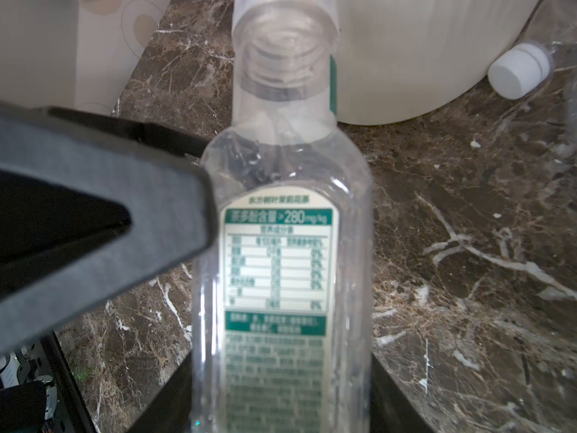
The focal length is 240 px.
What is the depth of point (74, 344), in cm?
36.2
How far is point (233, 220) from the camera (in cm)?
6.6
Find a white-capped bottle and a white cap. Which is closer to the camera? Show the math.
White-capped bottle: at (284, 274), depth ≈ 6.3 cm
White cap: at (523, 67), depth ≈ 17.1 cm
Depths: 6.3 < 17.1
Closer: white-capped bottle
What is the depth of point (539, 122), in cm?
18.4
